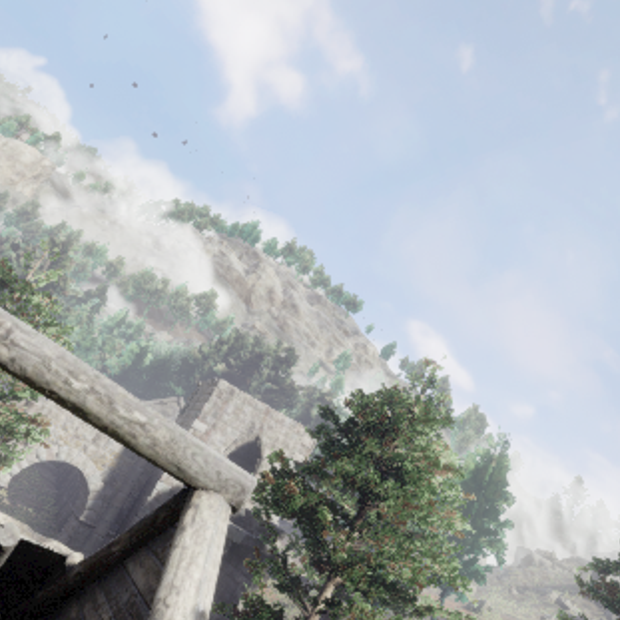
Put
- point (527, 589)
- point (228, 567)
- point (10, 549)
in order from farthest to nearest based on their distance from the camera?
point (527, 589) > point (228, 567) > point (10, 549)

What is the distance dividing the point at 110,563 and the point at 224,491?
6.49 ft

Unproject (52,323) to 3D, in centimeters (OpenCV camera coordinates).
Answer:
(-731, 21, 2077)

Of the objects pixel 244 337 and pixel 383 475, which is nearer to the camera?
pixel 383 475

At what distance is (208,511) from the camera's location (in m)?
7.08

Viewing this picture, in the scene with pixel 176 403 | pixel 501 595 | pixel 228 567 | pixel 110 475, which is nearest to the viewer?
pixel 228 567

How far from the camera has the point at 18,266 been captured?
5774cm

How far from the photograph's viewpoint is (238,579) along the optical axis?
2949cm

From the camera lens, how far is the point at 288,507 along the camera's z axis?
573 inches

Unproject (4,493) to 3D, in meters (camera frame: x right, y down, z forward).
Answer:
(-16.91, 10.08, 42.59)

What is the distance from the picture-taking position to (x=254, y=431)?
33.4 meters

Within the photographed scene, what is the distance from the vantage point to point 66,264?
59.8 m

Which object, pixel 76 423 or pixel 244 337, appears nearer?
pixel 76 423

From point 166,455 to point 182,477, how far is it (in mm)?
304

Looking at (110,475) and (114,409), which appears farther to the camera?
(110,475)

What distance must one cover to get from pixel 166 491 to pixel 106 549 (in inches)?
955

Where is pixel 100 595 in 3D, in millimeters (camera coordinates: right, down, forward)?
(-2185, 3067, 8144)

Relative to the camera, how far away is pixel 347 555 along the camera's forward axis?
1431 centimetres

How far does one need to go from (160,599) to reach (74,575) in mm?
3458

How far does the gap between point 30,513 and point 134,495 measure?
409 inches

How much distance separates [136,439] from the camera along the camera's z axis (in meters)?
7.22

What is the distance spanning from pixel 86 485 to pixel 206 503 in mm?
28631

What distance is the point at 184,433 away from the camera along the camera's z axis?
24.3 ft
